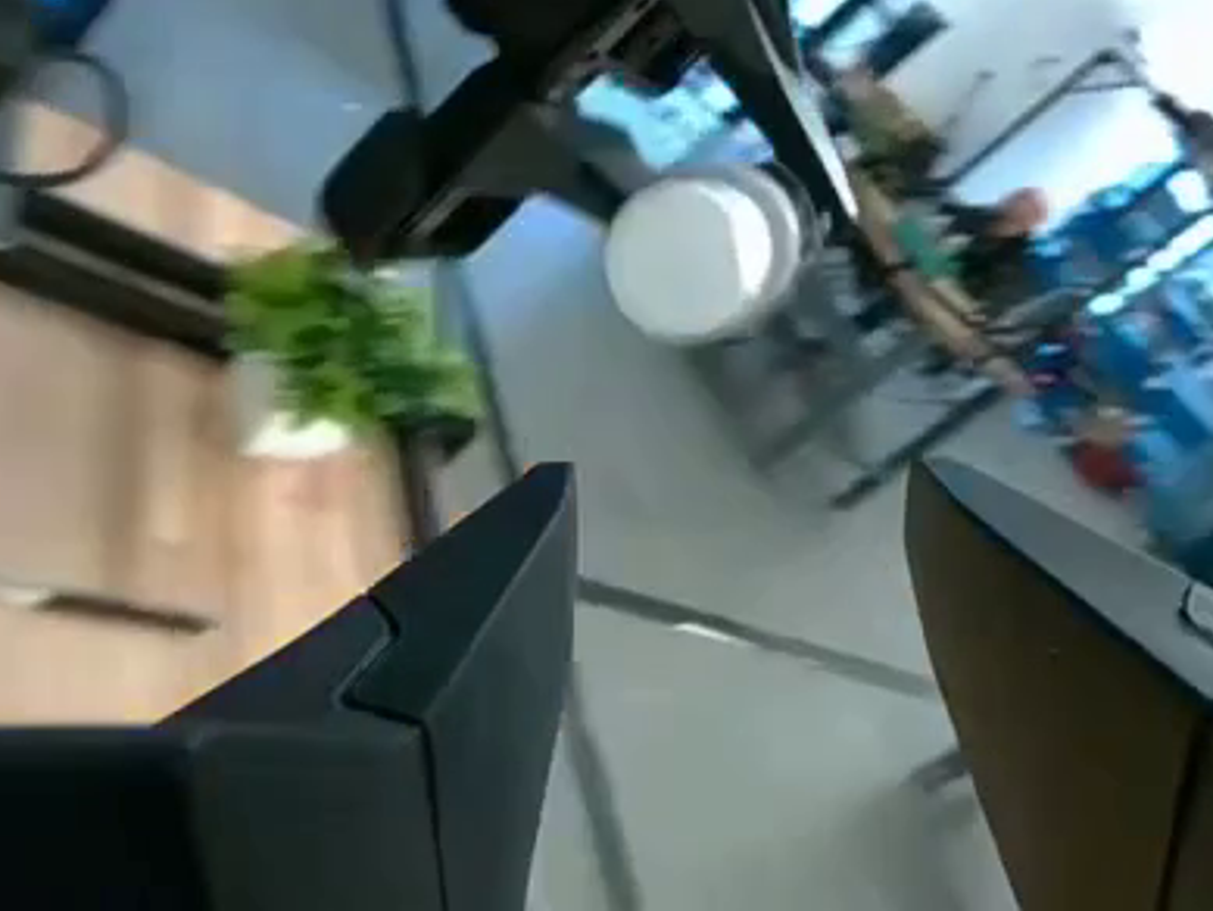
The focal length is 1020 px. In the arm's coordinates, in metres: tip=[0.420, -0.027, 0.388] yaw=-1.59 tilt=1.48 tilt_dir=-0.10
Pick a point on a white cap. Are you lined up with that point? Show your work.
White cap: at (690, 244)
Going straight down, the gripper lands: below the picture
Offset right in the picture ≈ 0.000 m
Offset up in the picture ≈ 0.091 m
Picture right, in the arm's axes = (cos(yaw), sin(yaw)) = (cos(-1.59), sin(-1.59)) = (-0.019, -1.000)
Picture up, in the arm's axes = (-sin(yaw), cos(yaw)) = (1.000, -0.019)
Move = offset right * picture right + offset up * picture up = 0.000 * (-0.019, -1.000) + 0.091 * (1.000, -0.019) = (0.091, -0.002) m
Target = tip + move = (0.420, -0.027) + (0.091, -0.002) = (0.511, -0.029) m
Length of the move = sqrt(0.091^2 + (-0.002)^2) = 0.091 m
Lined up (within 0.02 m)? 0.091 >= 0.02, so no
